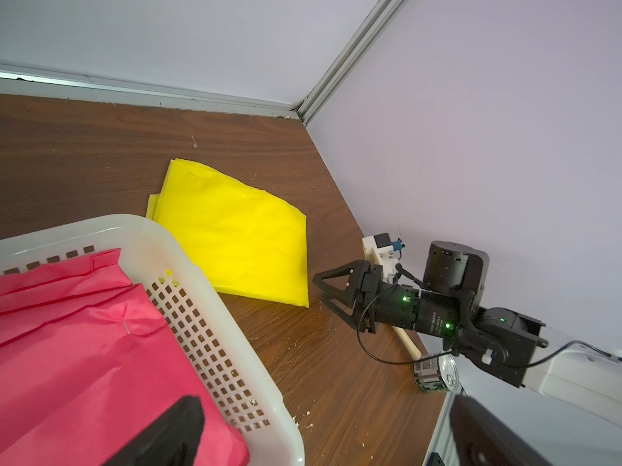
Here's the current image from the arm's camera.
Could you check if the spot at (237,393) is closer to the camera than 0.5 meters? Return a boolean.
true
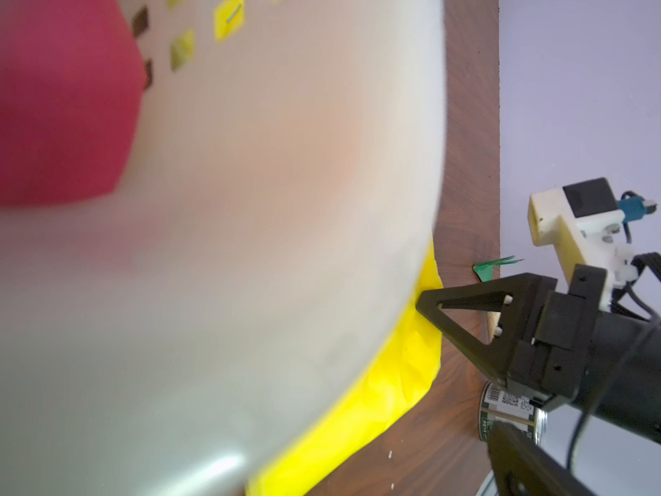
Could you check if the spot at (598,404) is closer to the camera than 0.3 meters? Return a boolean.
true
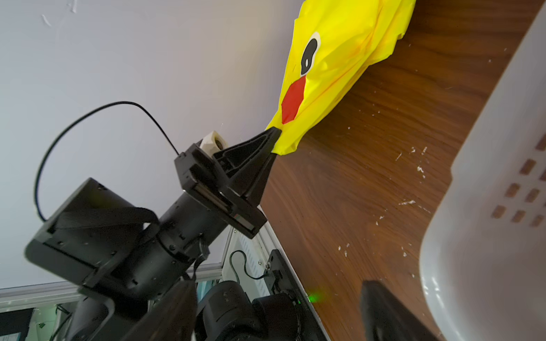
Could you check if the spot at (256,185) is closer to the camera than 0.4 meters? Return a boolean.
true
